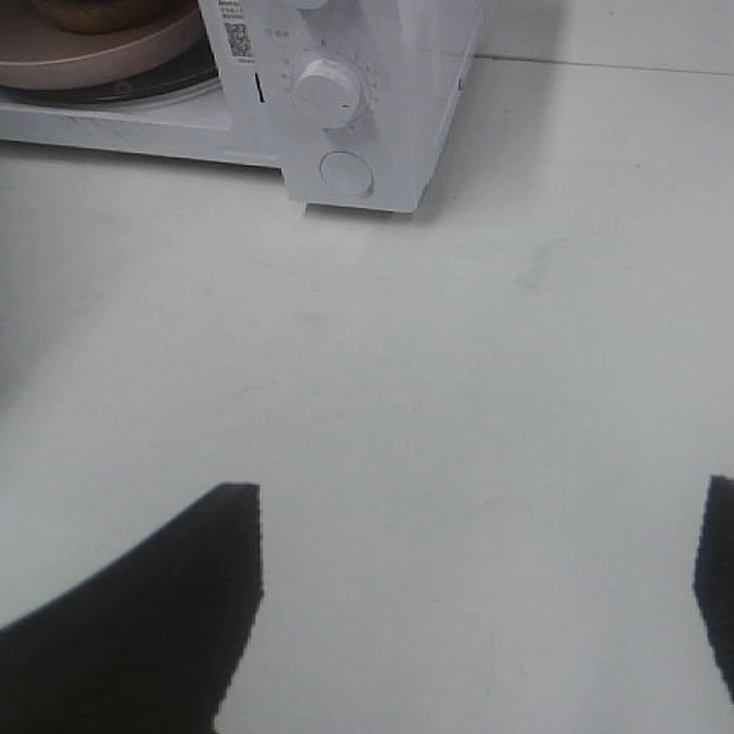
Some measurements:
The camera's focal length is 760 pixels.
Need to align with the microwave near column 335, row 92: what's my horizontal and vertical correction in centimetres?
left by 7.7; up by 4.6
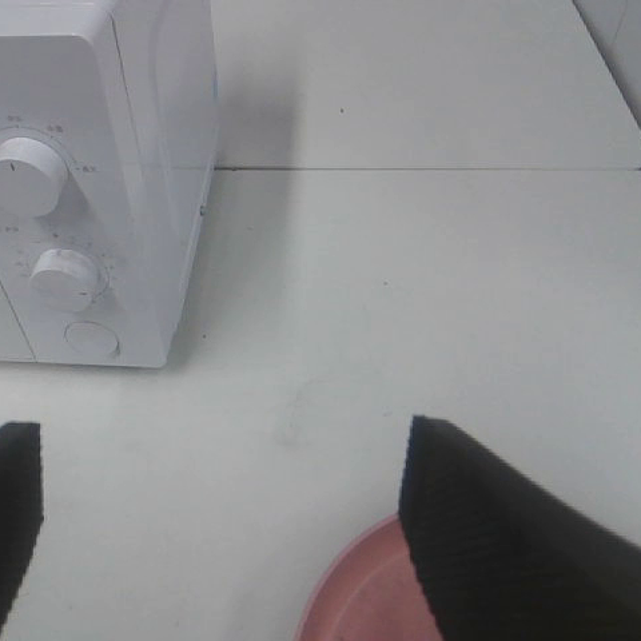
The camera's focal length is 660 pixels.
Need to align with the microwave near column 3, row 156: what's my horizontal and vertical correction in centimetres?
left by 10.1; up by 1.9
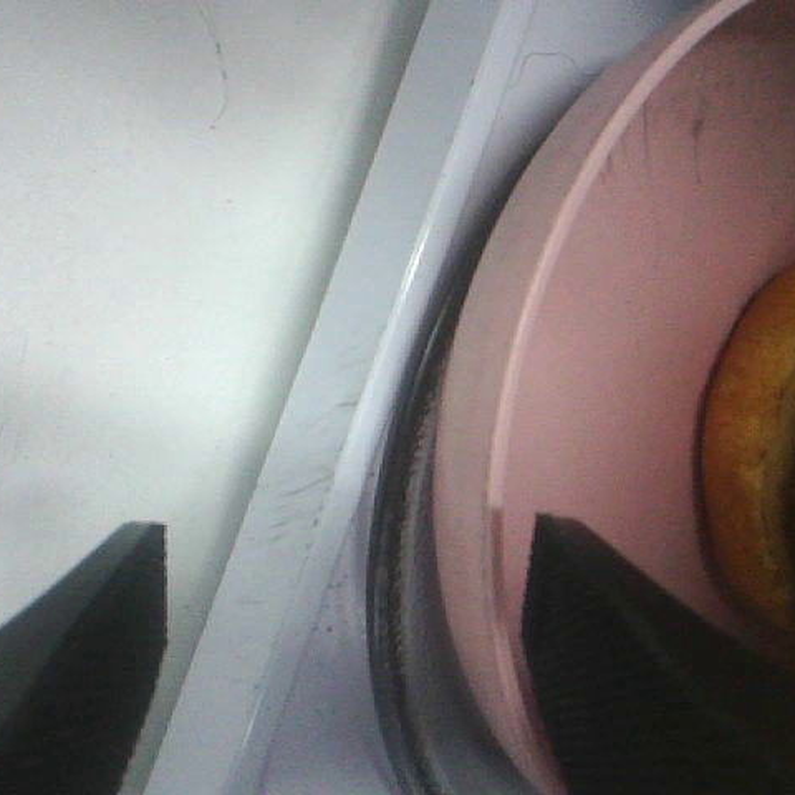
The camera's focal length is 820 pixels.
Need to align with the pink plate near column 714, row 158: what's my horizontal and vertical correction in centimetres?
right by 9.2; up by 4.7
